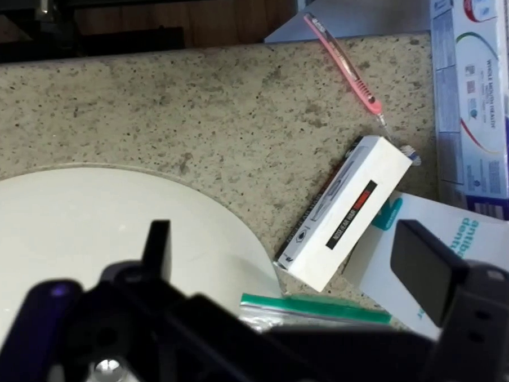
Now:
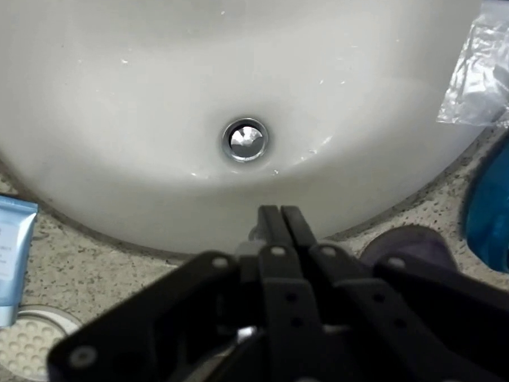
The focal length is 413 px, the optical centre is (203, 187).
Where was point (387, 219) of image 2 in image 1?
out of view
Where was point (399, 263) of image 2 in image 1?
on the gripper
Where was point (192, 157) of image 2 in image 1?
out of view
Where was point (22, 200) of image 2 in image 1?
out of view
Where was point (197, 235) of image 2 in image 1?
out of view
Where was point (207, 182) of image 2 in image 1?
out of view
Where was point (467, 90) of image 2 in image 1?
hidden
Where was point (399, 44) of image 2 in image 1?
hidden
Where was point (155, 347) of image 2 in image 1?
on the gripper
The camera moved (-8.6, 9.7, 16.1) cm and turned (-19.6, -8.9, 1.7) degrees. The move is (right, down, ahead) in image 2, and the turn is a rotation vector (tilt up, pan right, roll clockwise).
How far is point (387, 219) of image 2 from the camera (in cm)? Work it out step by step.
Same point in image 1: out of view, so can't triangulate
Depth by eye ≈ 34.8 cm
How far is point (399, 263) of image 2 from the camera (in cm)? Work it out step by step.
Same point in image 1: it moves with the camera, so can't triangulate
Depth by eye ≈ 11.9 cm
